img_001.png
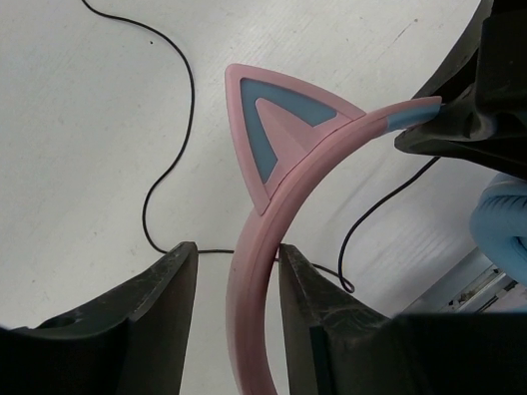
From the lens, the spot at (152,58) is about 36.1 centimetres away.
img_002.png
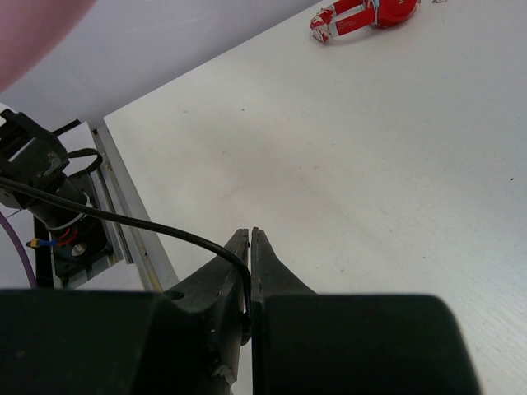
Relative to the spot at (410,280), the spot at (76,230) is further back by 14.7 centimetres.
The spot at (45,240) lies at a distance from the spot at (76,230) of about 7.5 centimetres.
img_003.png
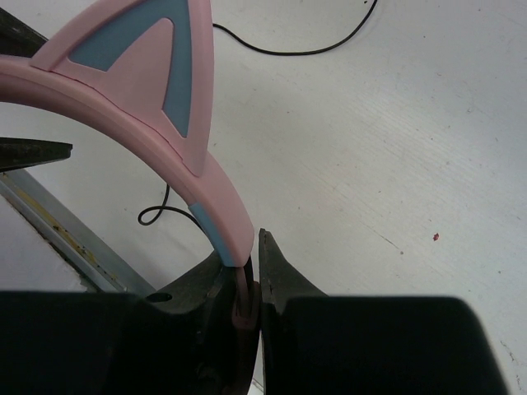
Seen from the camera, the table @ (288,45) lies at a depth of 29.7 centimetres.
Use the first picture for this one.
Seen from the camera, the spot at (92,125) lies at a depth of 37.8 centimetres.
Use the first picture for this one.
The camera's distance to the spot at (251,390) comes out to 12.8 centimetres.
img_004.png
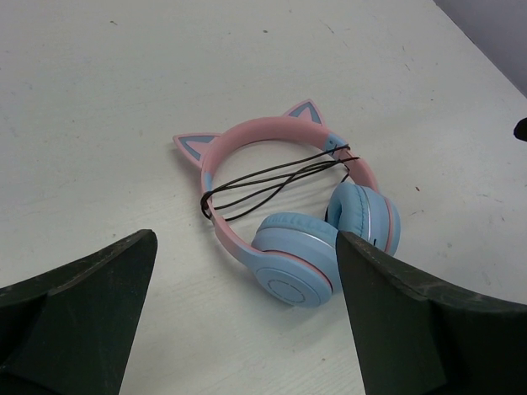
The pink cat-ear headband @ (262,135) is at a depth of 37.4 centimetres.
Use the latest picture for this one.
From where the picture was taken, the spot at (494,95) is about 54.6 centimetres away.
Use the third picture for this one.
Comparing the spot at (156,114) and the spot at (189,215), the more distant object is the spot at (189,215).
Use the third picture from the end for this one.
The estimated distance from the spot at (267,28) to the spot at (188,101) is 31.6 centimetres.
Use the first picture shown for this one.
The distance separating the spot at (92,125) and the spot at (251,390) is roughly 32.7 centimetres.
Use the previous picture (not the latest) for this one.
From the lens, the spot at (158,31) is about 8.2 centimetres away.
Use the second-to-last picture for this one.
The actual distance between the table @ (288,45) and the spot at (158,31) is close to 24.2 centimetres.
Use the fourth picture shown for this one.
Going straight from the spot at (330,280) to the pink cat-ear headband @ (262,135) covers 18.6 centimetres.
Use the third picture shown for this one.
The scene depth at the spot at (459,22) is 27.6 centimetres.
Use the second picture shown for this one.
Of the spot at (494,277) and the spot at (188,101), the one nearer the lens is the spot at (494,277).
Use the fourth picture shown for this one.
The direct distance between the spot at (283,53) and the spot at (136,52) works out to 19.7 centimetres.
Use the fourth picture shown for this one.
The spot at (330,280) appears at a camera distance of 25.4 centimetres.
